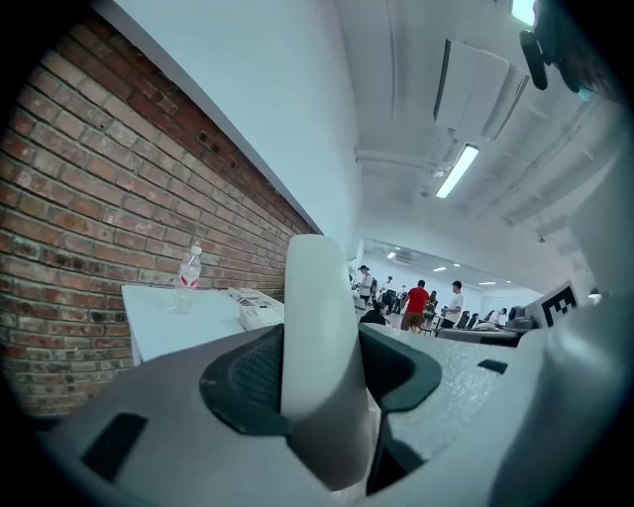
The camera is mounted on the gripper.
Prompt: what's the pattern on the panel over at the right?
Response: black and white square marker, like a fiducial tag

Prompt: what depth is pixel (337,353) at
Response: 0.078 m

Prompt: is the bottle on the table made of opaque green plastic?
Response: no, it's clear

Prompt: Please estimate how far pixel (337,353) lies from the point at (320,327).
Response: 0.018 m

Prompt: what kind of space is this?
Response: large indoor room, people in the background

